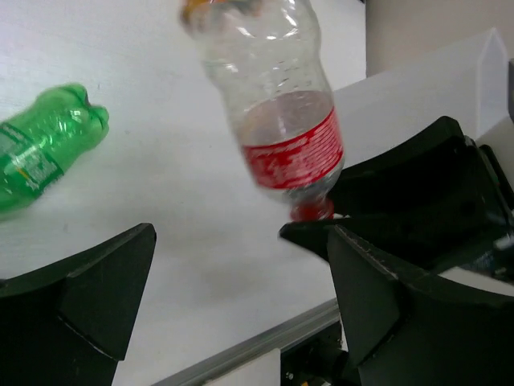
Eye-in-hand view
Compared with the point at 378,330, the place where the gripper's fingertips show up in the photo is higher.
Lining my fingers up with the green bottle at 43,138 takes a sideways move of 16.0 cm to the left.
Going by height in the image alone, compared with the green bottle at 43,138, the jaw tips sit lower.
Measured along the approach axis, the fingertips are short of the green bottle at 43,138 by 10.9 cm.
